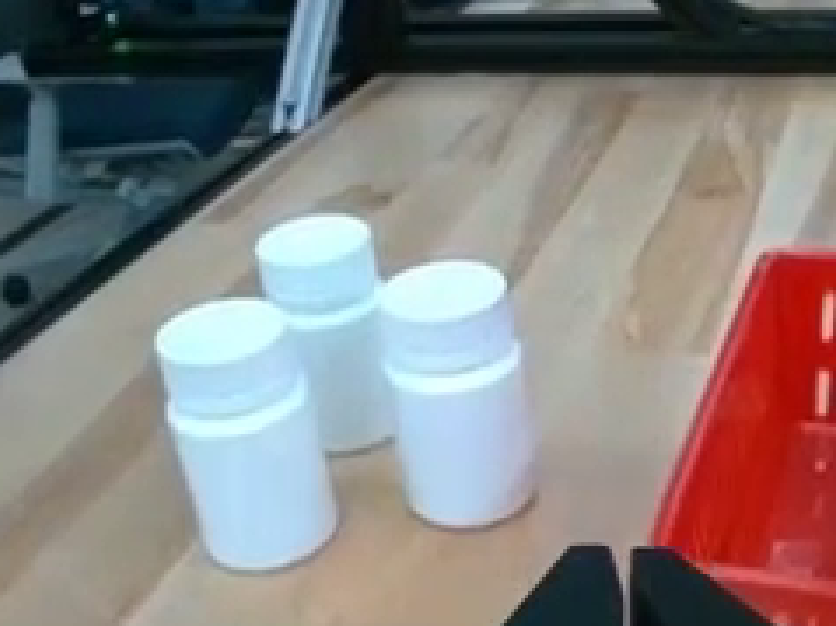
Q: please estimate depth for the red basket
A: 0.346 m.
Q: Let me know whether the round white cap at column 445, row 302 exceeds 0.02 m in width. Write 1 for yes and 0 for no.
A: 1
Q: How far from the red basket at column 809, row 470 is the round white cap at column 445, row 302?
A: 0.123 m.
